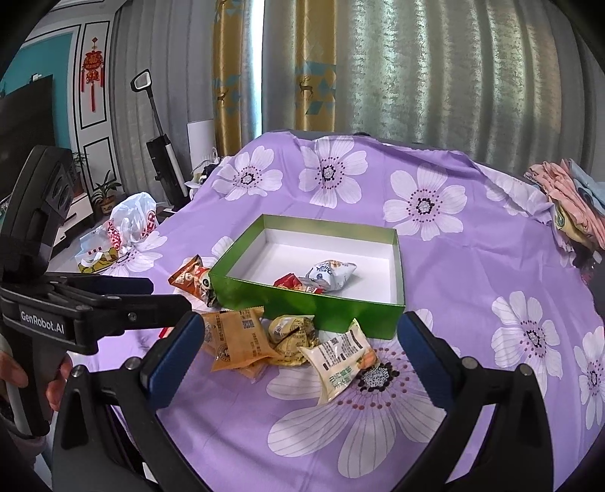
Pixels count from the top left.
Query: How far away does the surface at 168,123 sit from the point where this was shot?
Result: 131.4 centimetres.
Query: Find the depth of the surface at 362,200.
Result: 65.5 centimetres.
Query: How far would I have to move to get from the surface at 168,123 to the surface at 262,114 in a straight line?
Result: 84.6 centimetres.
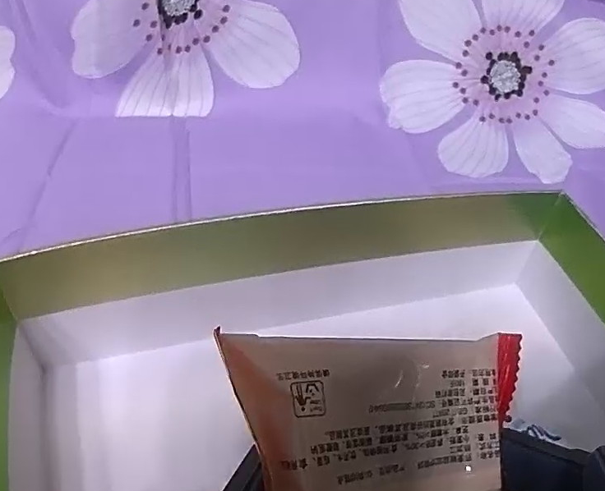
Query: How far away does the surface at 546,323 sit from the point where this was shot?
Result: 25.6 centimetres.
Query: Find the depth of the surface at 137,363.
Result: 22.4 centimetres.
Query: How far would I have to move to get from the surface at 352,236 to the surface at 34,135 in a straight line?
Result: 29.9 centimetres.
